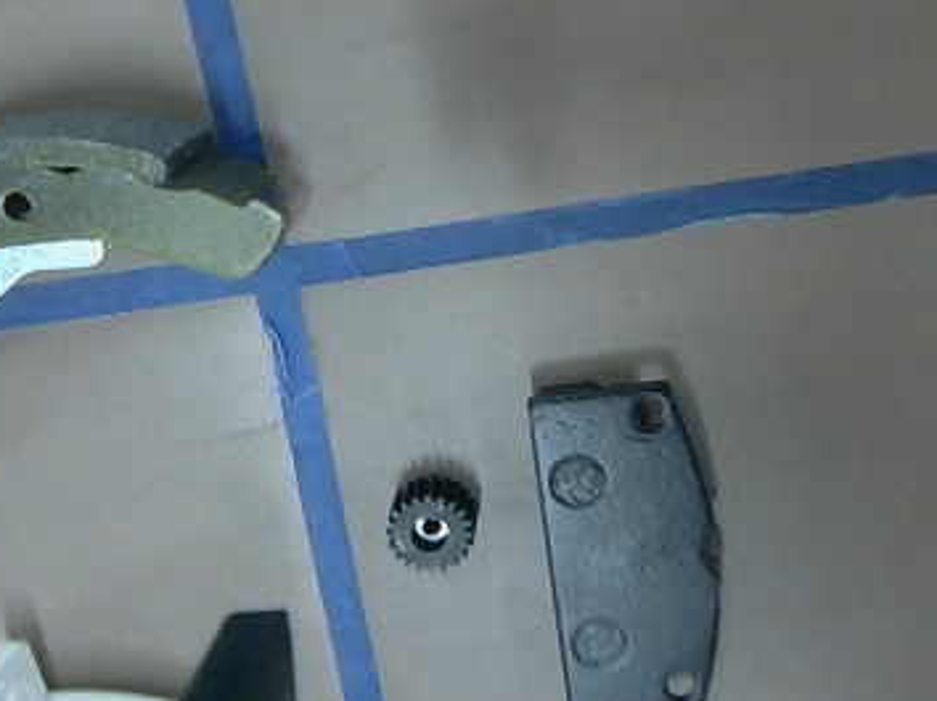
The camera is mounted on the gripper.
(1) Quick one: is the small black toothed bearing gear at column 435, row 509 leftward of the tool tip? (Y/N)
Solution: Y
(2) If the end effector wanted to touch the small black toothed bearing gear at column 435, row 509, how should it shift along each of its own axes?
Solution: left by 44 mm, down by 33 mm, forward by 128 mm
